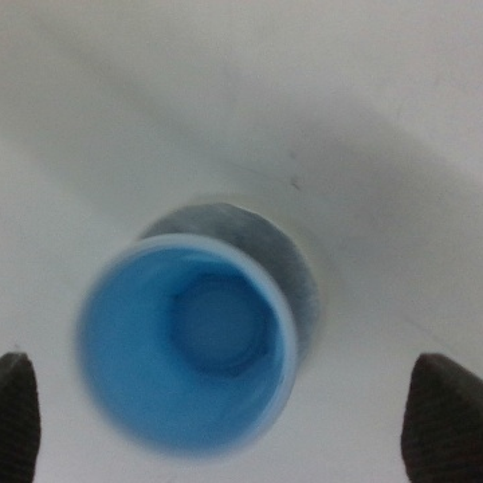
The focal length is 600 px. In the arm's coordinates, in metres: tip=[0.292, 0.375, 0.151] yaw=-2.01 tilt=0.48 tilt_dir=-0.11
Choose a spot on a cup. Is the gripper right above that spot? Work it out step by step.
Cup: at (191, 340)
Going straight down, the gripper lands at: (256, 356)
Gap right in the picture ≈ -0.026 m
Gap up in the picture ≈ 0.006 m
Picture right, in the arm's axes = (cos(yaw), sin(yaw)) = (cos(-2.01), sin(-2.01)) = (-0.425, -0.905)
Picture up, in the arm's axes = (-sin(yaw), cos(yaw)) = (0.905, -0.425)
Move = gap right · picture right + gap up · picture up = -0.026 · (-0.425, -0.905) + 0.006 · (0.905, -0.425) = (0.016, 0.021) m
Goal = tip + move = (0.292, 0.375) + (0.016, 0.021) = (0.308, 0.396) m
Distance to move = √(0.016² + 0.021²) = 0.026 m
Lined up (within 0.02 m)? 0.026 ≥ 0.02, so no
